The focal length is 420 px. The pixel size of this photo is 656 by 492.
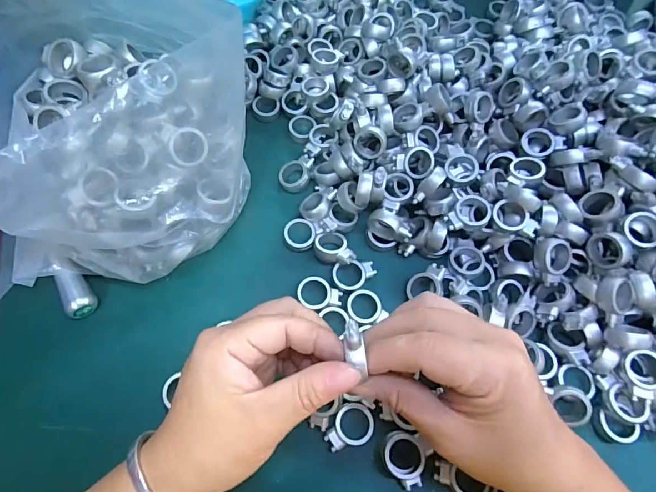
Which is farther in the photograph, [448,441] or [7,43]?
[7,43]

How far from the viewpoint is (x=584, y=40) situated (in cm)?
39.7

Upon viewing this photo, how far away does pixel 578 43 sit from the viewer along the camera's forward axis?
40.3cm

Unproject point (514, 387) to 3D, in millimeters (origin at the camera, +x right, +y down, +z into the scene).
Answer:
(83, 64, 199)

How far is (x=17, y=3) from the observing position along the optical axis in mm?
235

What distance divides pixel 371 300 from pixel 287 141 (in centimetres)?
16.6

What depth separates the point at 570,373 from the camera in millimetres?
321

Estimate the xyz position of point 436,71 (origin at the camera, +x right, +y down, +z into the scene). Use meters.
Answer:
(0.093, -0.151, 0.371)

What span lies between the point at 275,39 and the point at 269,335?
301mm

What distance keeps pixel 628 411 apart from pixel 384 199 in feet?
0.72

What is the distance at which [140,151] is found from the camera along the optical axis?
0.862 ft

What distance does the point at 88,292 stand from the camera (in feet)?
0.98

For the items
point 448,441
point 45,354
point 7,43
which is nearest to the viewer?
point 448,441

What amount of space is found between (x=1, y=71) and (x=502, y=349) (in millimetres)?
329

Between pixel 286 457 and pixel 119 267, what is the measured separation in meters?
0.17

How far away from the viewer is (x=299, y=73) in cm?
38.8

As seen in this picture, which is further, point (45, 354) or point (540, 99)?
point (540, 99)

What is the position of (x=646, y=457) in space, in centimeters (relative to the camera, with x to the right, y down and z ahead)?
(21.1, 14.1, 30.2)

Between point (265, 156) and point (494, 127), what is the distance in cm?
19.7

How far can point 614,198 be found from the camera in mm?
316

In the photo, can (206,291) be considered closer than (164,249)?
No

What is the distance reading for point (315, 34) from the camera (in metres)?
0.41

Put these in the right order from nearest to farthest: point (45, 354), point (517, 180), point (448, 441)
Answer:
1. point (448, 441)
2. point (45, 354)
3. point (517, 180)
